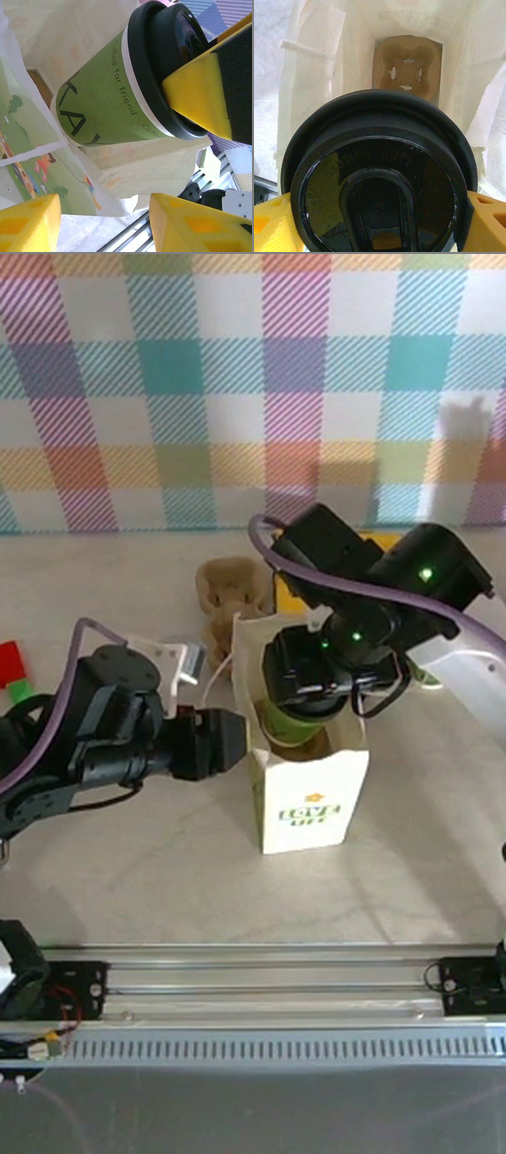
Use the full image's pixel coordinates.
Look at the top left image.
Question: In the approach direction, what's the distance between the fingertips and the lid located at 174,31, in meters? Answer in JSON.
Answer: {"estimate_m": 0.040}

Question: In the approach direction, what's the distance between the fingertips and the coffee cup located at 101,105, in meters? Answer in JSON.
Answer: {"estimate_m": 0.054}

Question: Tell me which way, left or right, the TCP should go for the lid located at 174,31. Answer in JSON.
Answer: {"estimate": "right"}

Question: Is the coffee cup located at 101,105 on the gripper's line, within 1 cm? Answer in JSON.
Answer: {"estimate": false}

